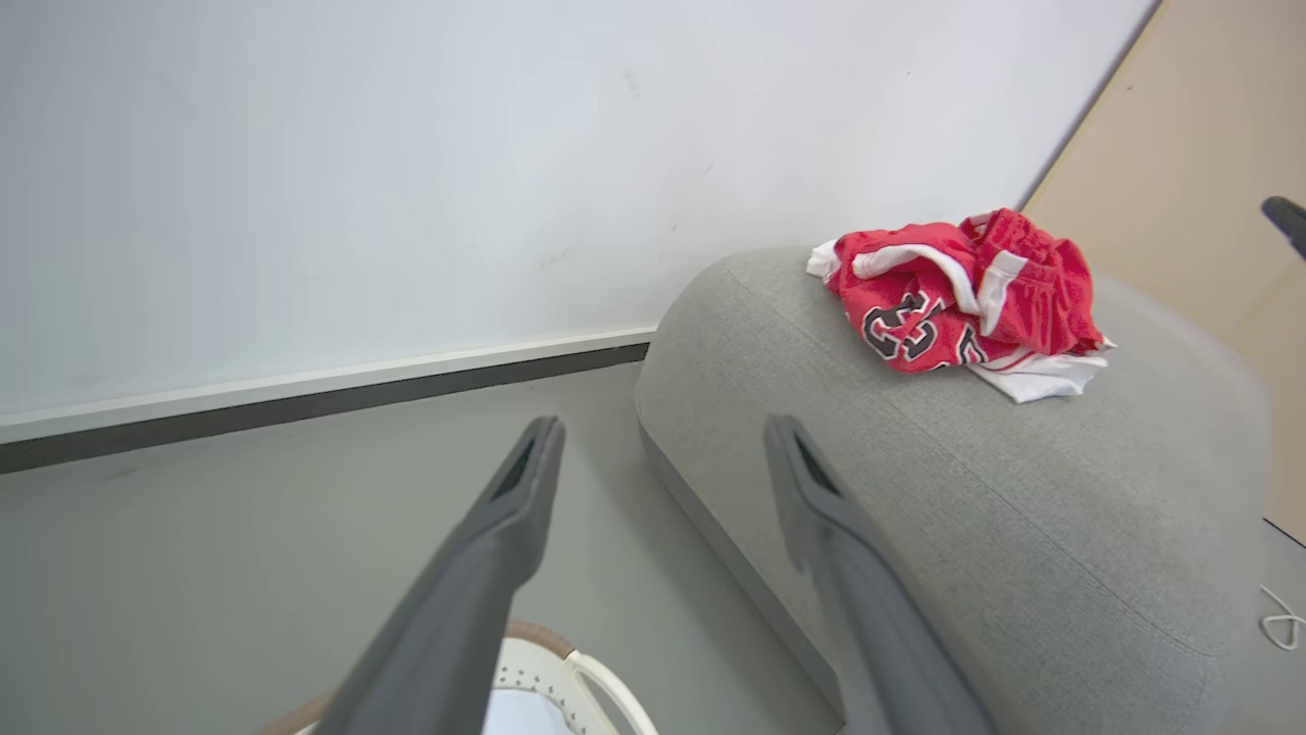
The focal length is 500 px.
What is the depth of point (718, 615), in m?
0.57
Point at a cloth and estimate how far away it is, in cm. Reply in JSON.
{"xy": [967, 294], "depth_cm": 38.4}
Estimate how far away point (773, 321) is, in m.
0.47
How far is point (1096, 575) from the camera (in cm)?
31.7
